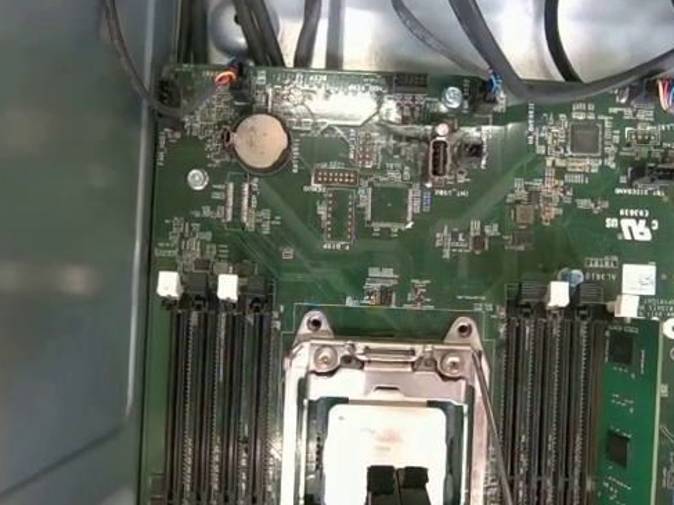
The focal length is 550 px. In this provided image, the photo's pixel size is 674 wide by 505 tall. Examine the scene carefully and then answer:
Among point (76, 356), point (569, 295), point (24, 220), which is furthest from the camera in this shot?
point (569, 295)

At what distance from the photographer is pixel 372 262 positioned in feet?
0.676

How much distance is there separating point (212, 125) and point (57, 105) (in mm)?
68

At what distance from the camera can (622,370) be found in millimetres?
182

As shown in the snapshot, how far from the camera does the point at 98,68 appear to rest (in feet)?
0.565

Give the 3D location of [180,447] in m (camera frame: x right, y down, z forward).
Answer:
(-0.057, 0.072, 0.201)

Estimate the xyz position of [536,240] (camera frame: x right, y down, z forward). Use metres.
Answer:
(0.075, -0.005, 0.204)

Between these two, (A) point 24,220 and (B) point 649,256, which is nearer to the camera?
(A) point 24,220

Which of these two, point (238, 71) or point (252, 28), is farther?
point (252, 28)

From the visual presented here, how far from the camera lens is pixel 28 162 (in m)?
0.139

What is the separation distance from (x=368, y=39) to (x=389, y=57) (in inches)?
0.45

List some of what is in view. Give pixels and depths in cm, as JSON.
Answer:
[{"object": "cpu cover", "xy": [378, 360], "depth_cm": 19.8}, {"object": "lever", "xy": [496, 446], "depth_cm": 19.7}, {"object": "green module", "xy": [616, 446], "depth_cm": 18.0}]

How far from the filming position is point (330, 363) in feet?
0.648

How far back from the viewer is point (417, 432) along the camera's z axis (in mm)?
193

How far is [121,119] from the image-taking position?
0.616ft

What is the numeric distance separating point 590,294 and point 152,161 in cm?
16.8

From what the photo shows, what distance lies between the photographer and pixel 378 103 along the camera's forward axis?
0.210 metres

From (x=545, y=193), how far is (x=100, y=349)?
16.6 cm
